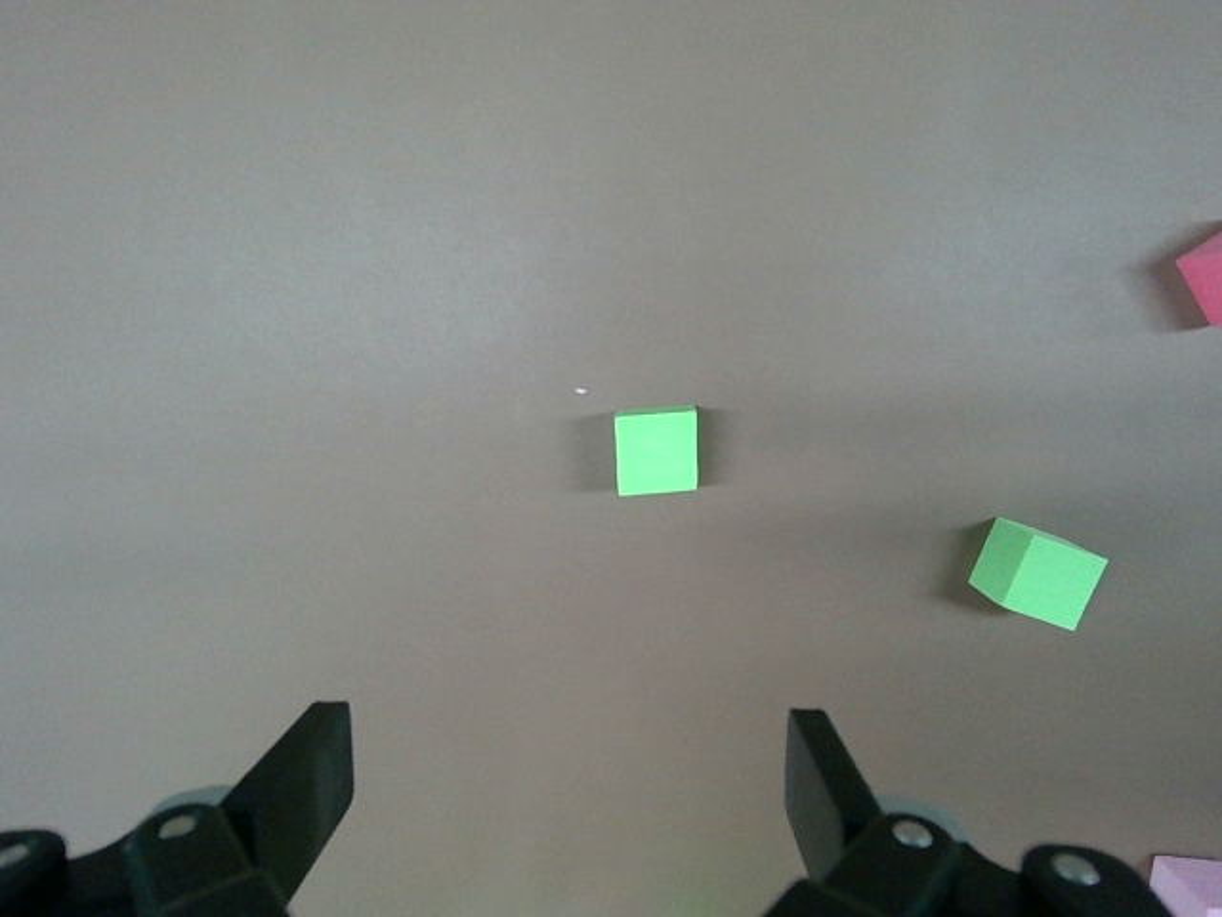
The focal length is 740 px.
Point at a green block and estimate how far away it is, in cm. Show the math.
Location: (1037, 574)
Edge pixels: (1019, 612), (1053, 535)
Apparent span = √((1053 - 1019)² + (612 - 535)²) = 84 px
Physical span ≈ 6.3 cm
Distance from the camera = focal length × physical span / apparent span = 740 × 6.3 / 84 = 55.5 cm
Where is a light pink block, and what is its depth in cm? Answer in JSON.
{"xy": [1186, 883], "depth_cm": 64.4}
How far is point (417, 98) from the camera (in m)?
0.565
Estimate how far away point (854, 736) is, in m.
0.640
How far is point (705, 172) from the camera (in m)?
0.569
